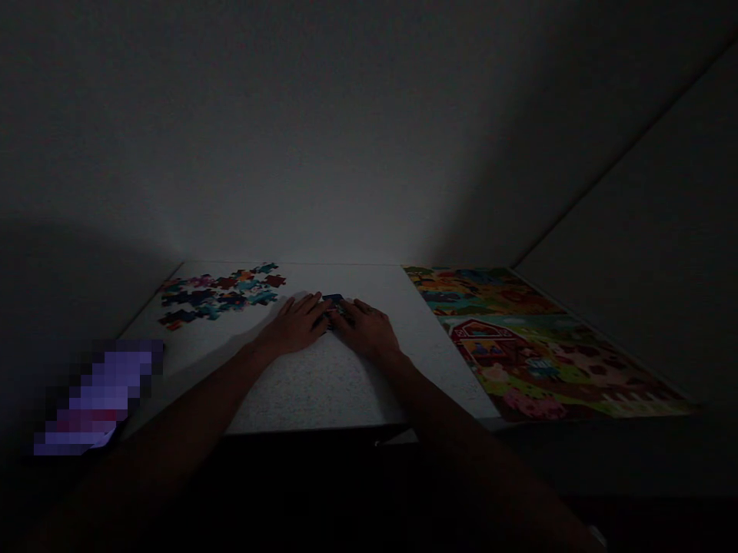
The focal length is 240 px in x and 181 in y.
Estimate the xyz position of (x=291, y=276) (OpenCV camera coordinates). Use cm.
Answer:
(-19.0, 0.0, 55.9)

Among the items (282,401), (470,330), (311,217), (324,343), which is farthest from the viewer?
(311,217)

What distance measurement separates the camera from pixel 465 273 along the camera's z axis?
715 mm

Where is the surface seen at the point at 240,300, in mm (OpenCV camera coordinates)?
(-265, 66, 452)

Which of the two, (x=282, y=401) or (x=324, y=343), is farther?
(x=324, y=343)

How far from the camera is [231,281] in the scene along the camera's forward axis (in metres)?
0.50

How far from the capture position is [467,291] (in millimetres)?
632

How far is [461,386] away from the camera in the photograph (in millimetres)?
386

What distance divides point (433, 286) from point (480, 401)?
0.33 metres

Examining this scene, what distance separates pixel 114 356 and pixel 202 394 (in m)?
0.16

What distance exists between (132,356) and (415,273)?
2.025 ft

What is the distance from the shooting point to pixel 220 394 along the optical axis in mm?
256

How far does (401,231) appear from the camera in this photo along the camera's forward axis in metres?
0.67

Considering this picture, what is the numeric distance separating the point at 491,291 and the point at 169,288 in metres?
0.75

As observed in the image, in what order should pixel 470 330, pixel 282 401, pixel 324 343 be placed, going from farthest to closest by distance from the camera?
pixel 470 330
pixel 324 343
pixel 282 401

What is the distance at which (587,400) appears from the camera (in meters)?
0.41

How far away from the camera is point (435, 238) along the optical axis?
0.69m

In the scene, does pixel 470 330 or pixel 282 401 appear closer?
pixel 282 401

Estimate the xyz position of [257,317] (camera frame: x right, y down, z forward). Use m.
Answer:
(-0.212, 0.104, 0.423)

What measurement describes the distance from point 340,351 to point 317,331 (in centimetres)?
5.7

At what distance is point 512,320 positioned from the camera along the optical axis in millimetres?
565

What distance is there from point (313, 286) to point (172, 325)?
285 millimetres

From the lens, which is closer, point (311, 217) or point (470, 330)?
point (470, 330)
